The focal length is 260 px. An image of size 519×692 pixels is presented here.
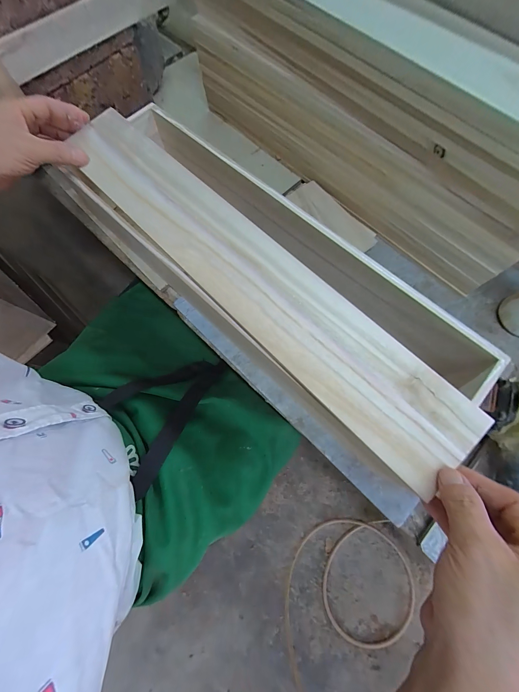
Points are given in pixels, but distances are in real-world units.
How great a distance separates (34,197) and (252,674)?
1.92m

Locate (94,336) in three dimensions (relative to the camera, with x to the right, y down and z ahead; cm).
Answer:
(-27.4, -1.6, 43.1)

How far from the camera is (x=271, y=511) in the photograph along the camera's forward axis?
87.6cm

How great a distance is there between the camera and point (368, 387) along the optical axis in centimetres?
23.0

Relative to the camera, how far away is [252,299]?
25.9 centimetres

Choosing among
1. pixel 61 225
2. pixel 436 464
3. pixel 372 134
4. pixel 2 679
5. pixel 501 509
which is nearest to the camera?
pixel 2 679

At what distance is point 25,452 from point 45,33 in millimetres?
508

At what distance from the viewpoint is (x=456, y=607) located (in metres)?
0.14

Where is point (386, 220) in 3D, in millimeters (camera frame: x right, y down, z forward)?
(185, -183, 379)

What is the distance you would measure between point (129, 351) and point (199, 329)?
0.14 meters

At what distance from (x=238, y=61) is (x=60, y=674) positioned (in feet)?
2.08

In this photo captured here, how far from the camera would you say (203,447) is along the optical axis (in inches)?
14.13

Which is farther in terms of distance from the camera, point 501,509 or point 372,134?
point 372,134

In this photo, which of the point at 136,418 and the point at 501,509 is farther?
the point at 136,418

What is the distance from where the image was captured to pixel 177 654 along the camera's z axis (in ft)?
2.52

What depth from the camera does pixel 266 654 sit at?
76.5cm

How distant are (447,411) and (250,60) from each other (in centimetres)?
50.9

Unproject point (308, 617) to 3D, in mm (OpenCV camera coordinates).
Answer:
(153, 839, 802)

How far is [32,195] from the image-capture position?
1154 millimetres

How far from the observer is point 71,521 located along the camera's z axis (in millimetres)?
173

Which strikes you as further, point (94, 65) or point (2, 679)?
point (94, 65)

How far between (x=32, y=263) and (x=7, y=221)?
204 mm

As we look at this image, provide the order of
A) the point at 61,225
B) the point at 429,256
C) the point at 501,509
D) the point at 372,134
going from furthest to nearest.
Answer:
1. the point at 61,225
2. the point at 429,256
3. the point at 372,134
4. the point at 501,509
